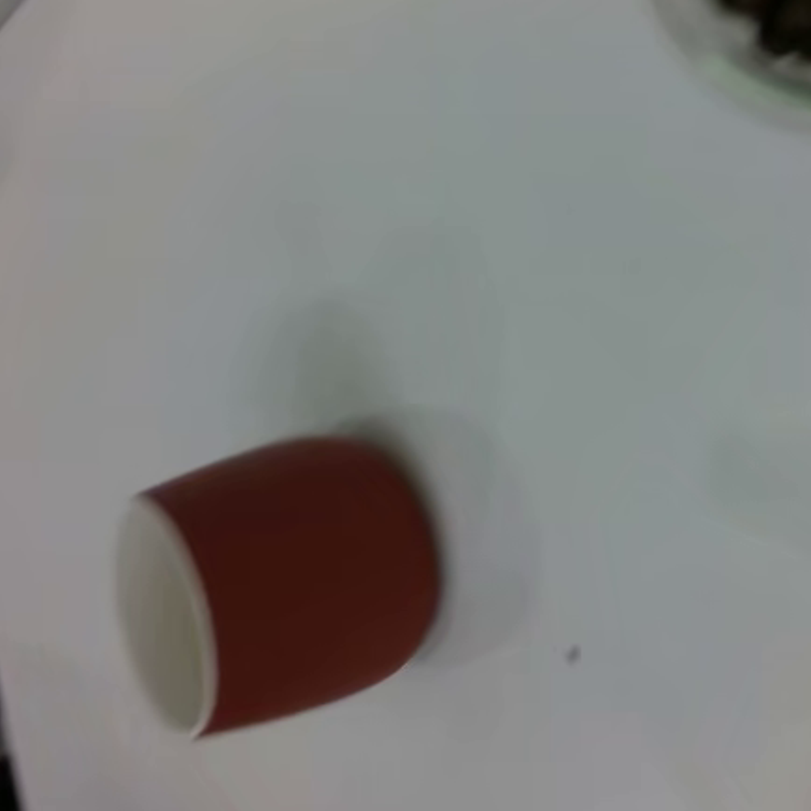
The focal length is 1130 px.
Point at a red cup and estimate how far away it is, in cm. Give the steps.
Pixel: (279, 569)
Opposite edges: (124, 626), (432, 534)
Span in the image = √((432 − 124)² + (626 − 534)²) = 321 px
Physical span ≈ 11.0 cm
Depth = focal length × physical span ÷ span in the image = 1130 × 11.0 ÷ 321 = 38.7 cm
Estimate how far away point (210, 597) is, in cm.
34.0
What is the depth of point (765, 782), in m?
0.302
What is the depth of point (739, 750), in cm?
30.7
